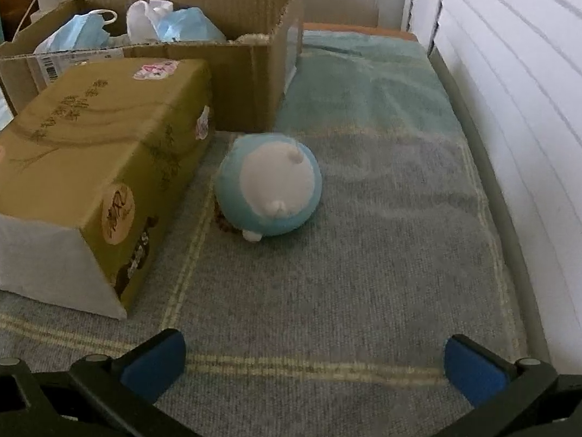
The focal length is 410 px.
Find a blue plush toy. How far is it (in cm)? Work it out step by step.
Location: (268, 181)
Edges: (216, 198), (318, 168)
Size in pixels = √((318 − 216)² + (198 − 168)²) = 106 px
Actual size ≈ 4.5 cm
Depth = focal length × actual size / size in pixels = 410 × 4.5 / 106 = 17.4 cm
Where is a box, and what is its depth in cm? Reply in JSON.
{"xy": [63, 211], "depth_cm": 12.1}
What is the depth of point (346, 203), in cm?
20.2
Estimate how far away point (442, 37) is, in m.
0.386
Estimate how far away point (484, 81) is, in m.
0.270
